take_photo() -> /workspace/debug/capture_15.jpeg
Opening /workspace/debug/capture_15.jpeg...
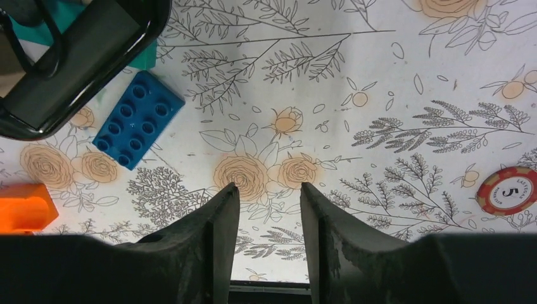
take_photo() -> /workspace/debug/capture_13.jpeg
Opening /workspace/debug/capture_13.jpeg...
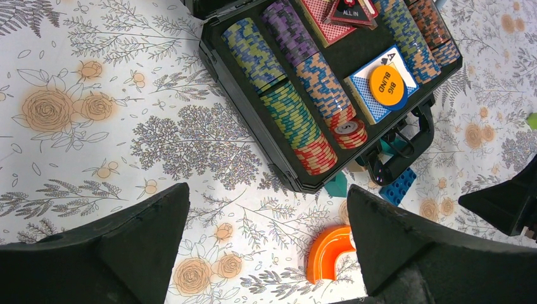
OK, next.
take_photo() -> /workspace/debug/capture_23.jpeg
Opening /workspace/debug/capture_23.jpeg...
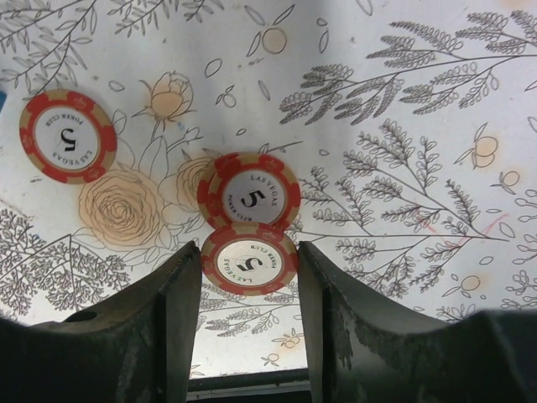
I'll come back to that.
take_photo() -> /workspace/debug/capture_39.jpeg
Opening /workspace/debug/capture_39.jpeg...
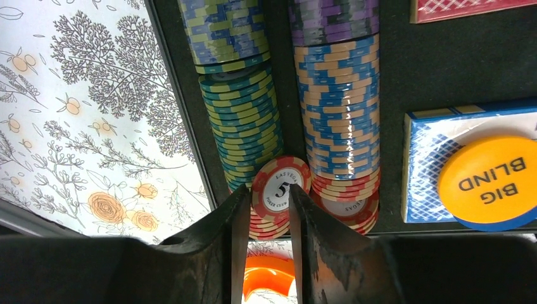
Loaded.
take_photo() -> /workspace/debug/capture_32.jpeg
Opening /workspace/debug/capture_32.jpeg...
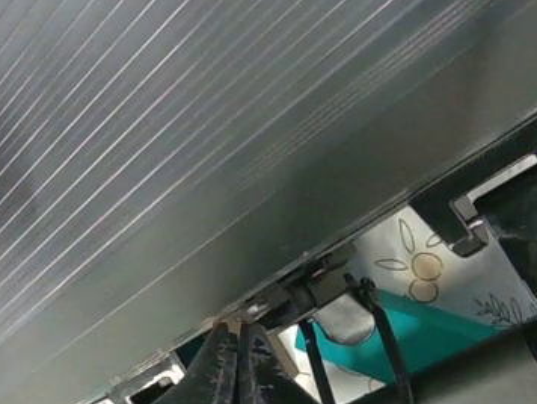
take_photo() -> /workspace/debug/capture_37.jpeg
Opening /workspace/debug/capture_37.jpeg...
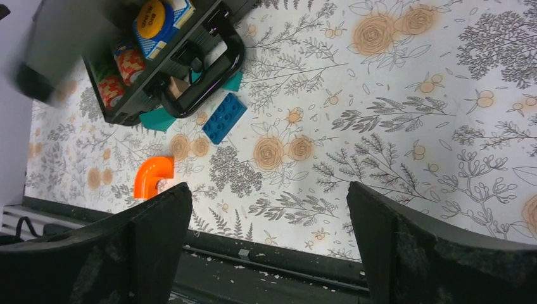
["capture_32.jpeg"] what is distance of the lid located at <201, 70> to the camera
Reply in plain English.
The camera depth at the lid located at <201, 70> is 119 millimeters.
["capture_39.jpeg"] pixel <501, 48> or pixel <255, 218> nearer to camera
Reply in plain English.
Between pixel <501, 48> and pixel <255, 218>, the one closer to the camera is pixel <501, 48>.
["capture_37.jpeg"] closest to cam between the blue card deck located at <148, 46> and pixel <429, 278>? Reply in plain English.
Of the blue card deck located at <148, 46> and pixel <429, 278>, nearest the camera position is pixel <429, 278>.
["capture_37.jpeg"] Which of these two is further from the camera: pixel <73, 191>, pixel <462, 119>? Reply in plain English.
Of pixel <73, 191> and pixel <462, 119>, the more distant from the viewpoint is pixel <73, 191>.
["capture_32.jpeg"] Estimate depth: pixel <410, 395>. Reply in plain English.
From where the picture was taken, pixel <410, 395> is about 172 millimeters away.
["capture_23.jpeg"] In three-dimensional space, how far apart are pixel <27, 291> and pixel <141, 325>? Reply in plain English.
Straight-line distance, pixel <27, 291> to pixel <141, 325>: 149 millimeters.
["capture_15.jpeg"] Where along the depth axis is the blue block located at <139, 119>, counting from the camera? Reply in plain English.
The image puts the blue block located at <139, 119> at a depth of 172 millimeters.
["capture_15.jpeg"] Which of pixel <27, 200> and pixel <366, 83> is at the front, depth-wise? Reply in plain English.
Of pixel <27, 200> and pixel <366, 83>, the one in front from the camera's view is pixel <366, 83>.
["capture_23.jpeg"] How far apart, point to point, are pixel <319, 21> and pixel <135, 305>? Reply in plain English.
The direct distance between pixel <319, 21> and pixel <135, 305> works out to 117 millimeters.
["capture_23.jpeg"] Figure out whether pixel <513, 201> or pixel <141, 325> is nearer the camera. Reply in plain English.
Of pixel <141, 325> and pixel <513, 201>, the lower depth value goes to pixel <141, 325>.
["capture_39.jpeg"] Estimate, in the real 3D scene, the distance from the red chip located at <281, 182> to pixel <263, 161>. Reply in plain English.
As the crow flies, the red chip located at <281, 182> to pixel <263, 161> is 15 millimeters.
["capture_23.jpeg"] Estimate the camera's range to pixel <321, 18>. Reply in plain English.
The distance between the lens and pixel <321, 18> is 136 millimeters.
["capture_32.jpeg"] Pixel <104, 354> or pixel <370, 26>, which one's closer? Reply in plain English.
Between pixel <370, 26> and pixel <104, 354>, the one closer to the camera is pixel <370, 26>.
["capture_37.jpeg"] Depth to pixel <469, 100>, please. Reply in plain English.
In camera coordinates, pixel <469, 100> has a depth of 241 millimeters.
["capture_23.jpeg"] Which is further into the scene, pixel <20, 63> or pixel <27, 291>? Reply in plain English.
Between pixel <20, 63> and pixel <27, 291>, the more distant from the lens is pixel <27, 291>.
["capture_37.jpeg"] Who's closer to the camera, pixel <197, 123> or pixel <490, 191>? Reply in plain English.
Between pixel <197, 123> and pixel <490, 191>, the one that comes first in depth is pixel <490, 191>.
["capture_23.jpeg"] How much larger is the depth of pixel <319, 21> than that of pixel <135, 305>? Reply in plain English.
Behind pixel <135, 305>, at a greater camera distance, sits pixel <319, 21>, by 55 millimeters.
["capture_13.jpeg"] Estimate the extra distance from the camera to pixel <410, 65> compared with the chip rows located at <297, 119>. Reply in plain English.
Measured from the camera, pixel <410, 65> sits behind the chip rows located at <297, 119> by 76 millimeters.
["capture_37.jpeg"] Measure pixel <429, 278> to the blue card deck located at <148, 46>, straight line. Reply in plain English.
The distance of pixel <429, 278> from the blue card deck located at <148, 46> is about 384 millimeters.
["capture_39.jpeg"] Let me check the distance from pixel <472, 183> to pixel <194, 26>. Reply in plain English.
The straight-line distance between pixel <472, 183> and pixel <194, 26> is 150 millimeters.
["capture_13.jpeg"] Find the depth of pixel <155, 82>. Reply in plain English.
The range from the camera to pixel <155, 82> is 298 millimeters.
